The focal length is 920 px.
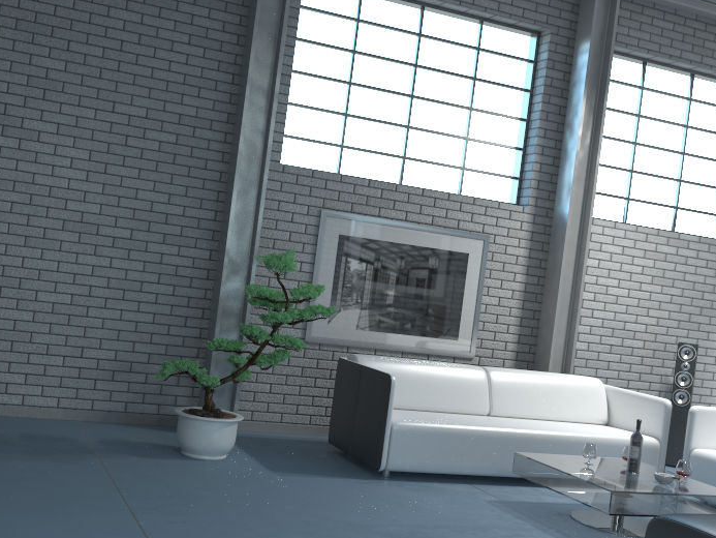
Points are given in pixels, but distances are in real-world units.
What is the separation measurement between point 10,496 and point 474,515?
8.13 feet

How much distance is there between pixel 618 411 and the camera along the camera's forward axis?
7038 mm

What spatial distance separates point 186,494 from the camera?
4.72 m

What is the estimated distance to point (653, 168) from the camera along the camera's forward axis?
8.47 meters

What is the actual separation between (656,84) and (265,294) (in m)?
4.74

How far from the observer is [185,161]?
653 cm

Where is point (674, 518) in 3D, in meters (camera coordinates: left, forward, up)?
(-1.42, 4.22, -1.12)

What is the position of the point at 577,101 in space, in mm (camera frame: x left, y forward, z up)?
(-1779, 7595, 1359)

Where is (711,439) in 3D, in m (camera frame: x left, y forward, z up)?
(-2.42, 6.46, -1.17)

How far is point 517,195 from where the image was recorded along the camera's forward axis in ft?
25.7

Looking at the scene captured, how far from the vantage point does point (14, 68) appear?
19.8 feet

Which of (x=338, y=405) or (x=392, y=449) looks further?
(x=338, y=405)

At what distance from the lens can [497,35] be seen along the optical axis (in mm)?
7761

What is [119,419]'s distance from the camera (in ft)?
21.0

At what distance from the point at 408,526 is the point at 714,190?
5.47 metres

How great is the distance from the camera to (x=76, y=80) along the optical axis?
6.20 m

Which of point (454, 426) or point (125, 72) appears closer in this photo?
point (454, 426)

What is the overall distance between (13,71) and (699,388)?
643cm

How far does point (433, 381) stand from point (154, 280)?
211 cm

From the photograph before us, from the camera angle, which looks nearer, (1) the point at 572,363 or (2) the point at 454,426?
(2) the point at 454,426

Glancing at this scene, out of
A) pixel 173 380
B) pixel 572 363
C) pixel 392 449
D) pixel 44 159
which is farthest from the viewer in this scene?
pixel 572 363

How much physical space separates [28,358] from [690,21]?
6291mm

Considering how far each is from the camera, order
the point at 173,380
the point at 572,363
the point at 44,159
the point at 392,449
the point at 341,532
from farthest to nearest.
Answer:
the point at 572,363, the point at 173,380, the point at 44,159, the point at 392,449, the point at 341,532
